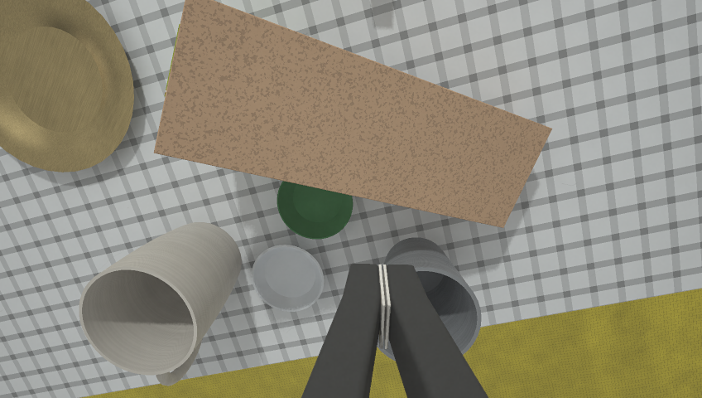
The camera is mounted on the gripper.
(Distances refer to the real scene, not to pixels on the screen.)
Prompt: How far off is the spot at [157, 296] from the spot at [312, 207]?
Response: 166 mm

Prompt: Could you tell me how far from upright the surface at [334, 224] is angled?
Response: 37°

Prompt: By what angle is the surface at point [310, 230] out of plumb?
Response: 35°

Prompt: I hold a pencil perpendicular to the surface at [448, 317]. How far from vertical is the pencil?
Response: 82°

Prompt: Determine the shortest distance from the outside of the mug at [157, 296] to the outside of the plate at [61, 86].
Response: 86 mm

